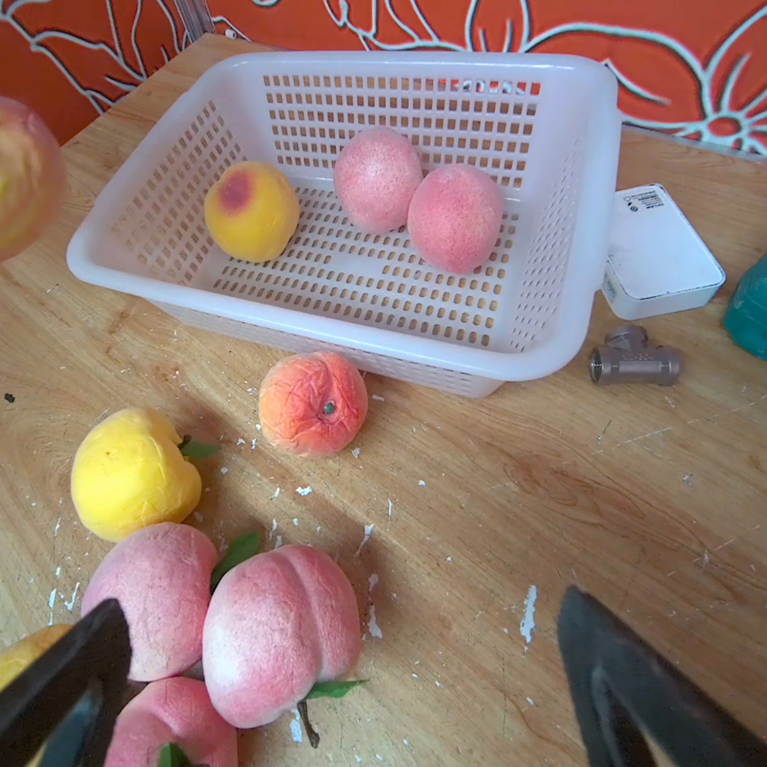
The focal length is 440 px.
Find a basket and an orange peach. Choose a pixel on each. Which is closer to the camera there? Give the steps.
Basket: at (515, 115), depth ≈ 36.1 cm
Orange peach: at (312, 399), depth ≈ 27.4 cm
Depths: 27.4 < 36.1
Closer to the camera: orange peach
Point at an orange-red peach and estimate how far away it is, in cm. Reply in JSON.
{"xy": [171, 713], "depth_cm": 21.0}
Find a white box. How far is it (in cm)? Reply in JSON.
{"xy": [665, 274], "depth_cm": 32.2}
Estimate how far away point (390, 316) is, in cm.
37.0
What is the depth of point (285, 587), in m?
0.217
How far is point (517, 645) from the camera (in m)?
0.248
